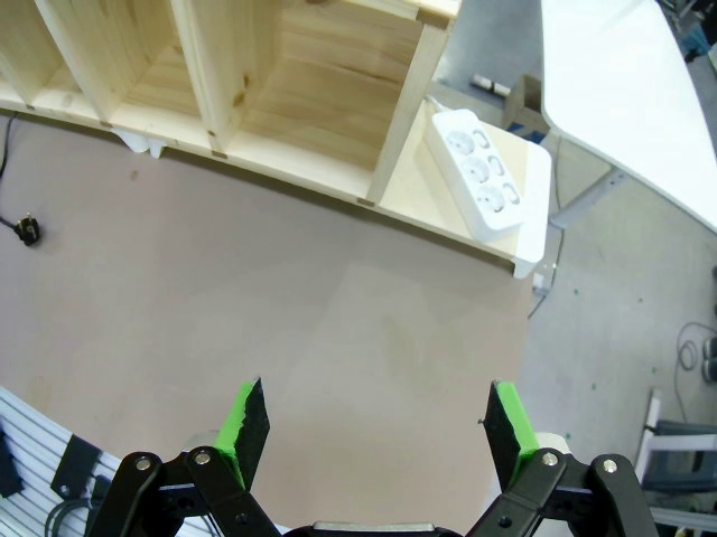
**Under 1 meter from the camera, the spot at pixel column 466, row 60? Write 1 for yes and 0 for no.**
0

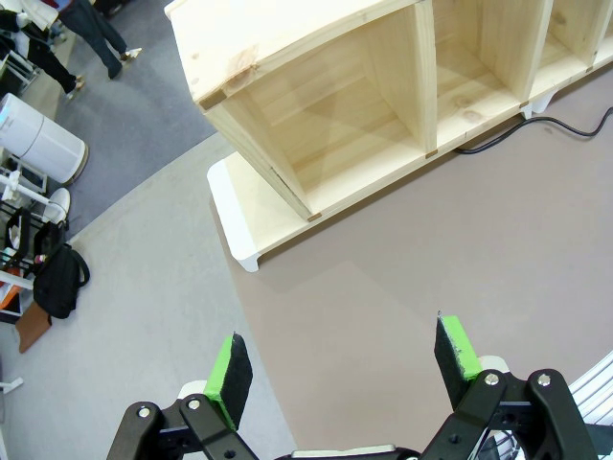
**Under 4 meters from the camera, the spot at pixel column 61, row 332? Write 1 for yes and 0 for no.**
1

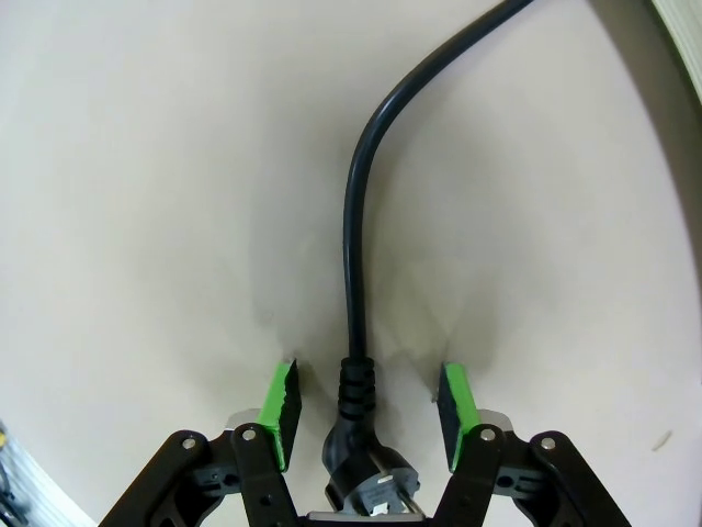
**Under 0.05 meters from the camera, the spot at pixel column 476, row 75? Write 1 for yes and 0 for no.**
0

